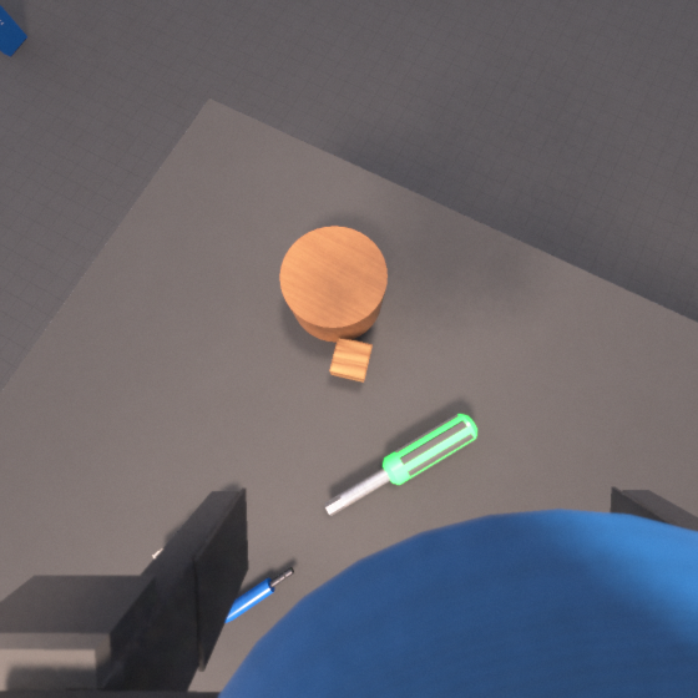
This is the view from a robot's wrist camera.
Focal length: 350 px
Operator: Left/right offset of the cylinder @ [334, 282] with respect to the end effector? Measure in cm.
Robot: Maybe 2.8 centimeters left.
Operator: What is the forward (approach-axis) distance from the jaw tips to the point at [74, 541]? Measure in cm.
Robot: Approx. 10.9 centimeters.
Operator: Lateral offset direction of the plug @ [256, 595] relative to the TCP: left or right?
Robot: The plug @ [256, 595]? left.
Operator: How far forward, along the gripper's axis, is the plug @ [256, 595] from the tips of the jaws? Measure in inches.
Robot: The plug @ [256, 595]: 3.8 inches.
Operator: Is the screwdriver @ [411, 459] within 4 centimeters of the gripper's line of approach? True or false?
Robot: True.
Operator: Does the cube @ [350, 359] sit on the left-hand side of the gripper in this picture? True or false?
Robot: True.
